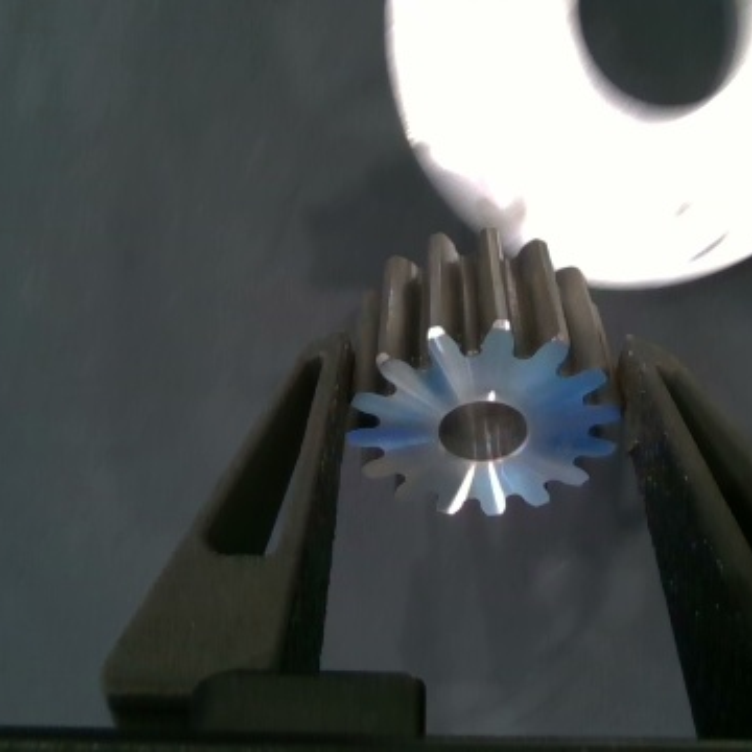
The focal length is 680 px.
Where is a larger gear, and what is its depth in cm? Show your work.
Pixel: (487, 427)
Edges: (360, 360), (611, 388)
Span in the image = sqrt((611 - 360)^2 + (388 - 360)^2) = 253 px
Real span: about 4.3 cm
Depth = focal length * real span / span in the image = 680 * 4.3 / 253 = 11.6 cm
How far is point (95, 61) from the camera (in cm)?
17.9
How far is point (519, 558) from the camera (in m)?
0.224
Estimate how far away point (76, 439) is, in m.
0.204
